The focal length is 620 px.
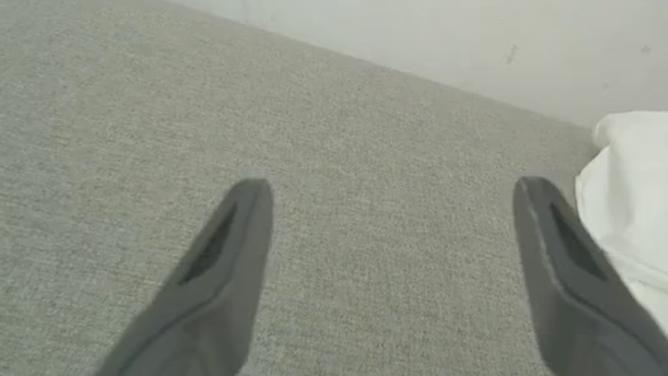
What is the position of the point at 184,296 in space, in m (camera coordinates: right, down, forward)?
(-0.019, 0.014, 0.085)

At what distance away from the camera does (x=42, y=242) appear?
23.5 centimetres

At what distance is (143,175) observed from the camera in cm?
27.3

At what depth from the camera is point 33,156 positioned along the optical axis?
10.54 inches

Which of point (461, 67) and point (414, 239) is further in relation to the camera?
point (461, 67)

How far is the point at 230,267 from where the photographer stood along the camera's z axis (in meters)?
0.089

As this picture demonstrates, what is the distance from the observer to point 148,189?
10.47 inches

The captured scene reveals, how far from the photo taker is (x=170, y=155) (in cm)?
28.6

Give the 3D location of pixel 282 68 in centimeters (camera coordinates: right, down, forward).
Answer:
(-3.1, -7.4, 38.9)

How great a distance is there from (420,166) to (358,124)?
0.150 feet

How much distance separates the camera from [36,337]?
0.685ft

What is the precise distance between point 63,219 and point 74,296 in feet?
0.120

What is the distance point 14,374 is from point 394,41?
0.454 metres

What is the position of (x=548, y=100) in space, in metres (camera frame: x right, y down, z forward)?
(0.216, -0.086, 0.605)

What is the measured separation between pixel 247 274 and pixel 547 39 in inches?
21.30

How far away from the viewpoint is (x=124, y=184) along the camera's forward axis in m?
0.266

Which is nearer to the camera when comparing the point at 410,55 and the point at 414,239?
the point at 414,239

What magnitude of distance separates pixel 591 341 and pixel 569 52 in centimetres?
55.5

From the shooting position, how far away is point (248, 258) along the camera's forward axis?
9.3cm
